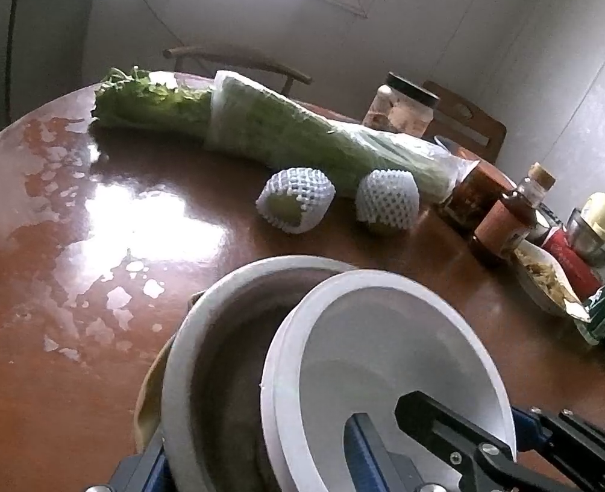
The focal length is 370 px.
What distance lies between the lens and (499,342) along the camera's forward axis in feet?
1.083

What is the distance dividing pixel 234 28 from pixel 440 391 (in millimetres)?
1294

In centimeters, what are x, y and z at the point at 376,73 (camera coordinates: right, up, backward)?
(28.9, 67.2, -129.6)

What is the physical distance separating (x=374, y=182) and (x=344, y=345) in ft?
0.751

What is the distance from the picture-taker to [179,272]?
0.235m

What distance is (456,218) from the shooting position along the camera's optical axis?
1.593 ft

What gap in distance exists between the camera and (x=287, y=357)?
103 millimetres

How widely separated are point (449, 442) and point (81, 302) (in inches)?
7.97

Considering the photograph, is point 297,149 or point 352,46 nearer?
point 297,149

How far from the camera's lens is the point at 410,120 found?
54.7 cm

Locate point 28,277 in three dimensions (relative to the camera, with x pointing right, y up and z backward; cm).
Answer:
(-16.8, -1.0, -18.4)

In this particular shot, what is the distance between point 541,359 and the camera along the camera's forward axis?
1.131 ft

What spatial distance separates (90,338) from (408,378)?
0.165 meters

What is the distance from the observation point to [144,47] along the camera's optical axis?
1.058m

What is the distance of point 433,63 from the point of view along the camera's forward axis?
1.290m

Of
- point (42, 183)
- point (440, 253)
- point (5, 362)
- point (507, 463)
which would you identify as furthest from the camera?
point (440, 253)

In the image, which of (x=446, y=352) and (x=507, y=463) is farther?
(x=446, y=352)

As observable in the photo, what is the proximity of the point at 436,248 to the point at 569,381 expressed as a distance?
236 mm

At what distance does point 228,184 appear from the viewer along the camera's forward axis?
0.342 m

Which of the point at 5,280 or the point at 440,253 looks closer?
the point at 5,280

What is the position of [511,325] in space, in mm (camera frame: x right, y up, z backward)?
(238, -77, -365)

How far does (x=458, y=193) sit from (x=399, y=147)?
0.408 feet

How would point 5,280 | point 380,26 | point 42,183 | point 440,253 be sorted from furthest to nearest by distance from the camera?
point 380,26 → point 440,253 → point 42,183 → point 5,280
